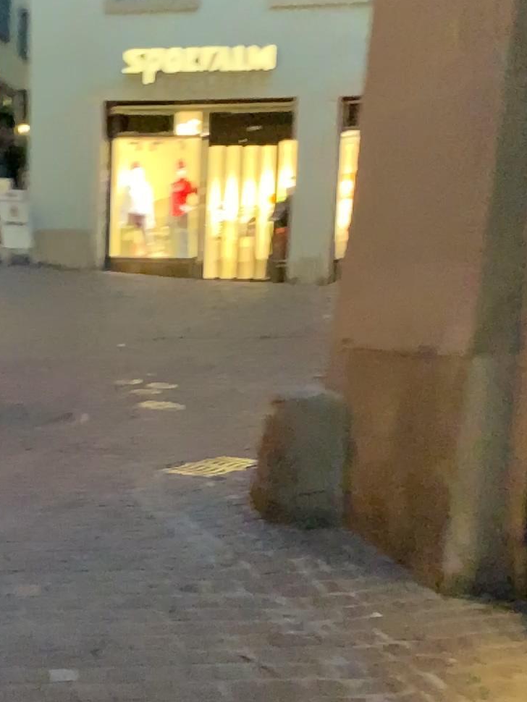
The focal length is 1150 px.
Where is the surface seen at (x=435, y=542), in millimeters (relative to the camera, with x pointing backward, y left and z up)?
(-4051, -601, -671)

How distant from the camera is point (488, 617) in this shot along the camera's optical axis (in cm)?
375

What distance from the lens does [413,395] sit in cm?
425

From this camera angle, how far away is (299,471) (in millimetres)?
4624

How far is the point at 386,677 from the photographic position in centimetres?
316

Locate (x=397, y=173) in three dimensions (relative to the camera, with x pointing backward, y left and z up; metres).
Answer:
(-4.46, -0.50, 0.66)

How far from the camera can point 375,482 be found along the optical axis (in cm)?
440

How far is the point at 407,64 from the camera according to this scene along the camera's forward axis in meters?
4.46

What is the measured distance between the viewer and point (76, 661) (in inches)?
118

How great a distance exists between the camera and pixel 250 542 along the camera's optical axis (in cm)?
421

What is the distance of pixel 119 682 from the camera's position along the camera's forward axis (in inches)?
114
